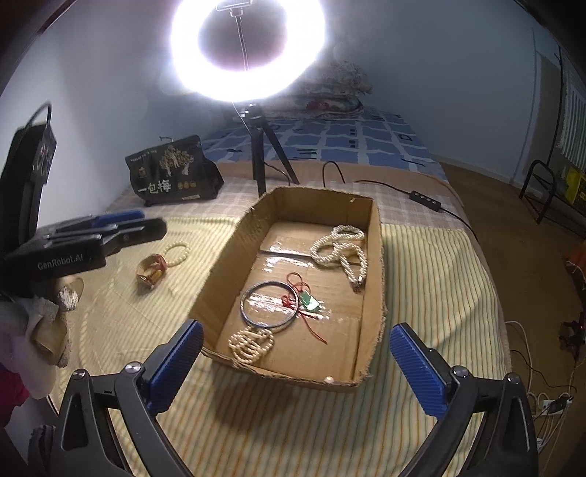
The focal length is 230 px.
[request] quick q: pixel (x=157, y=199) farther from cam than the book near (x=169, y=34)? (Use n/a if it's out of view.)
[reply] n/a
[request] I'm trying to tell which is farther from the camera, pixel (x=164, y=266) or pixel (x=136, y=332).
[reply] Pixel (x=164, y=266)
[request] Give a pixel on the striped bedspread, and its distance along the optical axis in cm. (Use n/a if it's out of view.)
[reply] (x=432, y=279), 26.7 centimetres
